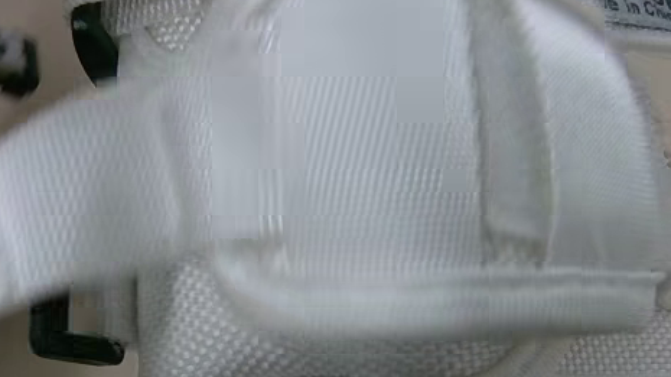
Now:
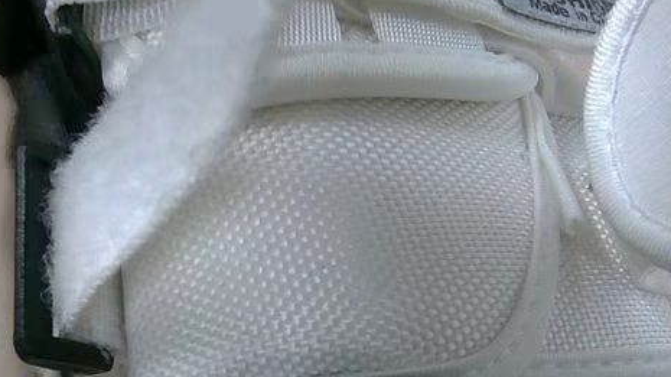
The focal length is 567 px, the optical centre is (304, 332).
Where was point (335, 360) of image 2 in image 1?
moved
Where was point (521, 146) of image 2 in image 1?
moved
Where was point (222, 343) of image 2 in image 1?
moved
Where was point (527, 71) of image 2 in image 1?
moved
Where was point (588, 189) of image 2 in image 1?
moved
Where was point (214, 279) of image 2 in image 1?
moved
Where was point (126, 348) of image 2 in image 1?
moved
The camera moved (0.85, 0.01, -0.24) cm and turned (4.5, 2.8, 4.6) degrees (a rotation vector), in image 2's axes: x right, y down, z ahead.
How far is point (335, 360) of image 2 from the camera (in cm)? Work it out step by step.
Match in image 1: it moved, so can't triangulate
Estimated depth ~ 7.2 cm
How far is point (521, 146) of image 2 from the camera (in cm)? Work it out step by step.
Match in image 1: it moved, so can't triangulate
Estimated depth ~ 9.1 cm
